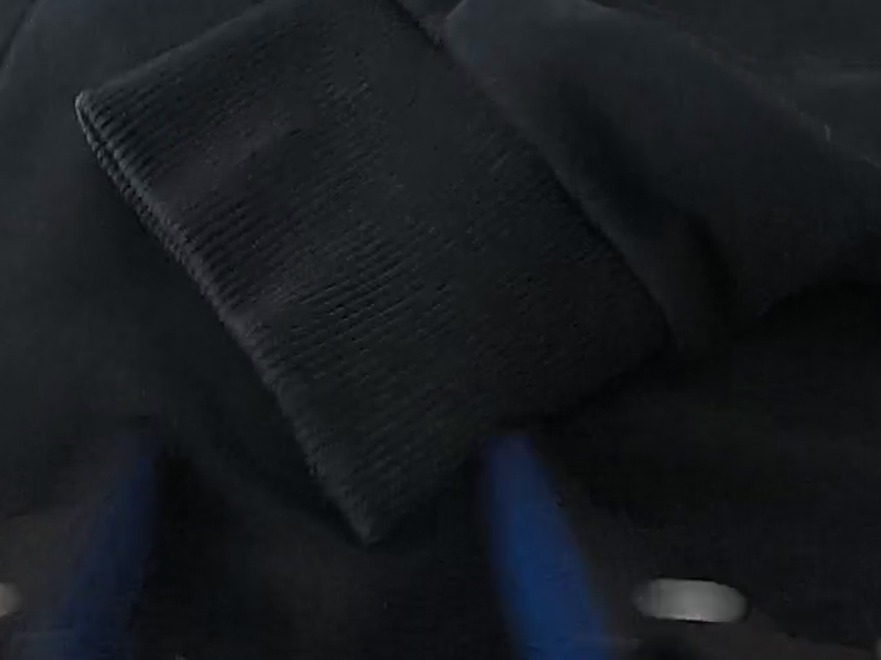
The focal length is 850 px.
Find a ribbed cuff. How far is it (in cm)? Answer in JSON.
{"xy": [337, 286], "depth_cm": 12.1}
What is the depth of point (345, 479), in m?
0.112
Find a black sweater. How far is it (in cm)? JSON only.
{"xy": [611, 123], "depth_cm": 12.5}
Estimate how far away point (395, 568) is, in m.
0.110
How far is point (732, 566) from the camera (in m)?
0.104
